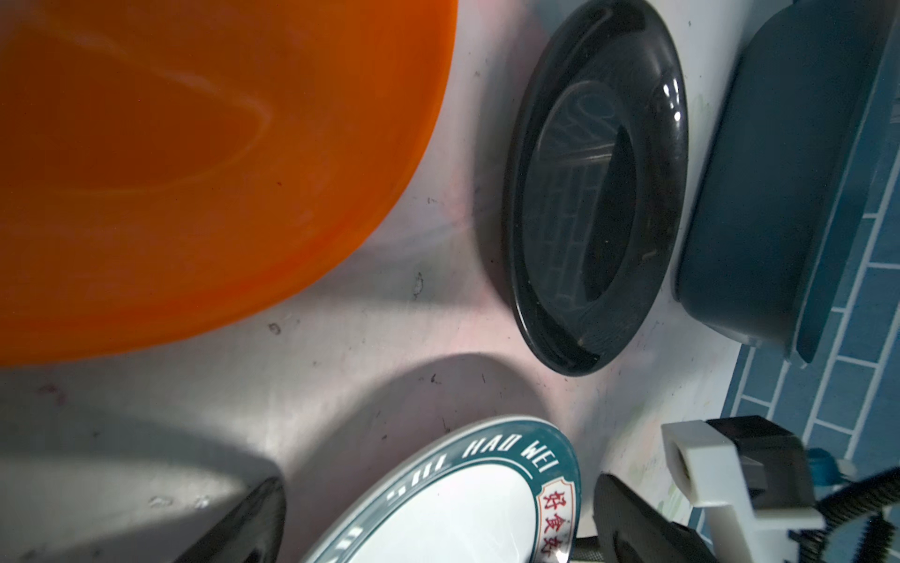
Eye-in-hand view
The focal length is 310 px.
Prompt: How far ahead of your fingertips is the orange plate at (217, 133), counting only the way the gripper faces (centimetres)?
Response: Looks like 1.3 cm.

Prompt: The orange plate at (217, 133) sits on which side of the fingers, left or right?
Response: That's left.

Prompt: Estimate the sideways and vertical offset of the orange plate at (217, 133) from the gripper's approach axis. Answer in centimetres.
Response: It's 4.8 cm left and 8.8 cm up in the gripper's frame.

